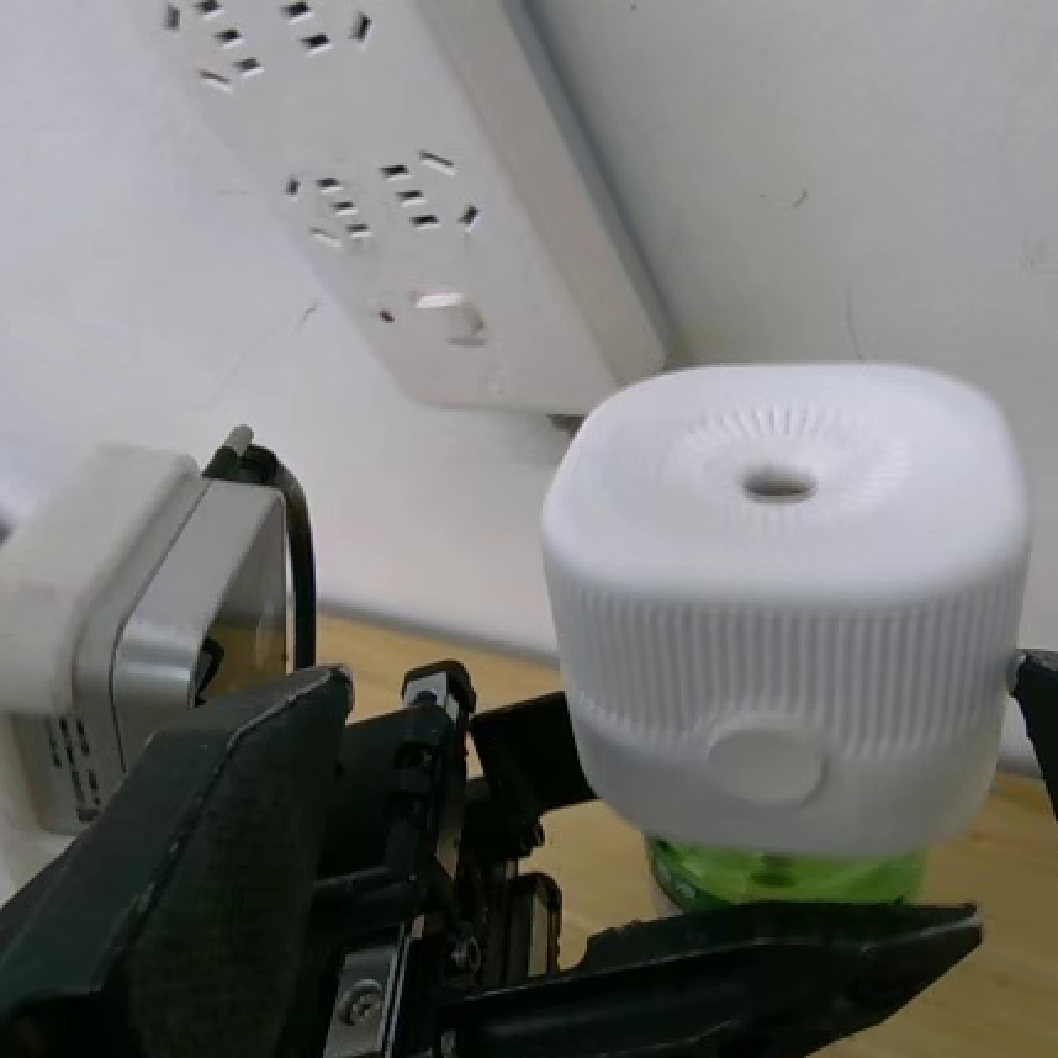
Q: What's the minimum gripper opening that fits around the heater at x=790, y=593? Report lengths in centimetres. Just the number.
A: 4.6
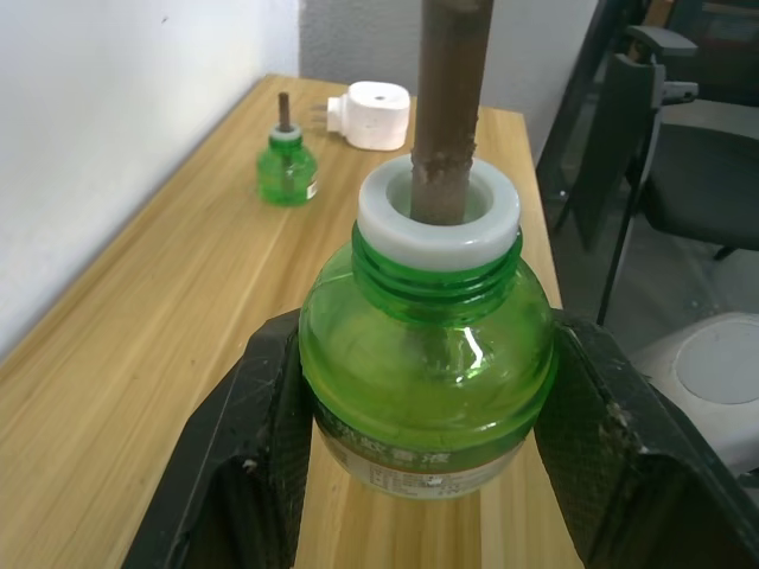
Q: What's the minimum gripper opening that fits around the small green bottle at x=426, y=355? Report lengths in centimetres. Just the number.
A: 4.1
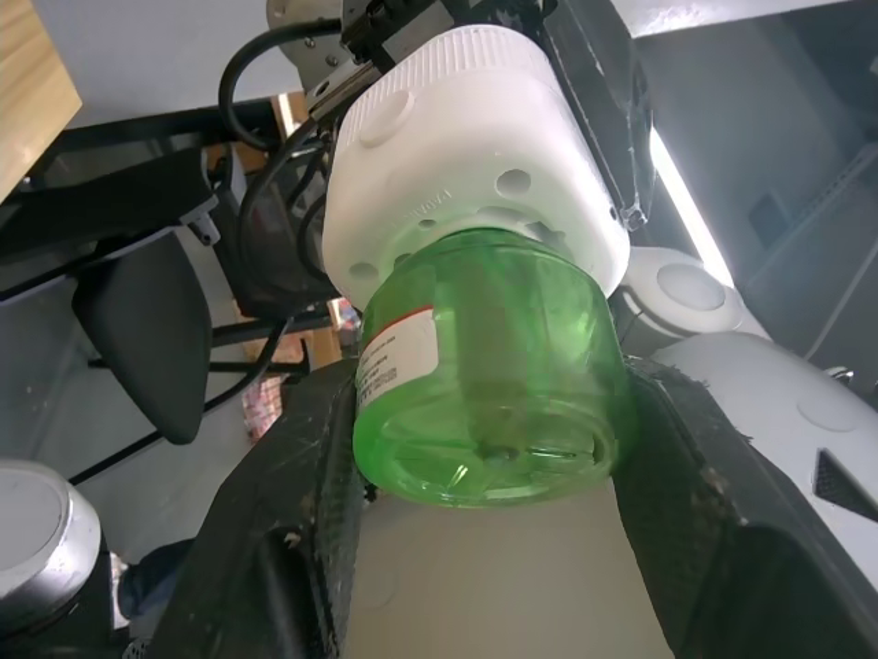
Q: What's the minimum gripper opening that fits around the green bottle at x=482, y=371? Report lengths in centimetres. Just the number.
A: 3.9
